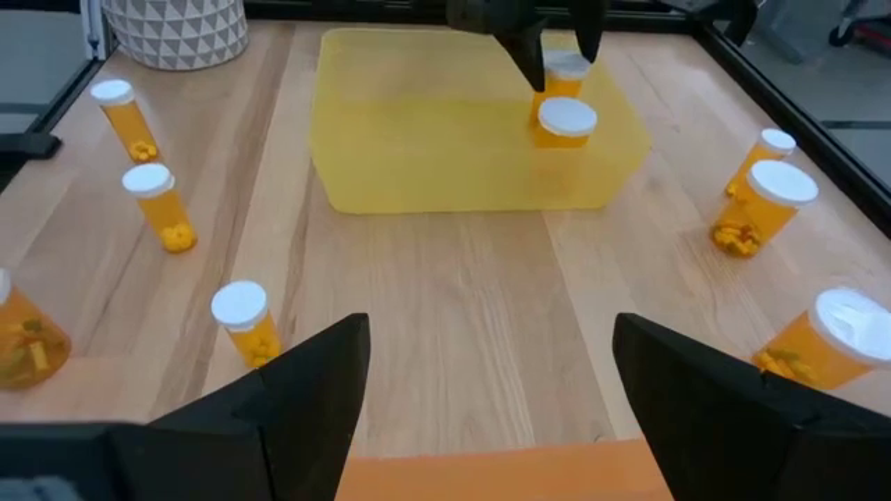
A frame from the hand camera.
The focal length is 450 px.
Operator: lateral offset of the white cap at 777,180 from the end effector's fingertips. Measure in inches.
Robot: 9 inches right, more or less.
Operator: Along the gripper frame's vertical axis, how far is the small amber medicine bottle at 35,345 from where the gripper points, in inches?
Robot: It's 3 inches down.
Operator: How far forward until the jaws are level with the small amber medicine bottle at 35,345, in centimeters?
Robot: Looks like 11 centimeters.
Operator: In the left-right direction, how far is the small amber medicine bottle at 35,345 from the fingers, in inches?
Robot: Around 9 inches left.
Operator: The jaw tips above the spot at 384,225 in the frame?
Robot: No.
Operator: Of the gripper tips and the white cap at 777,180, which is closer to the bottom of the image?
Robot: The gripper tips are nearer the bottom of the image than the white cap at 777,180.
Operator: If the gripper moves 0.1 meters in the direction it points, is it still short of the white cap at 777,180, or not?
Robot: Yes.
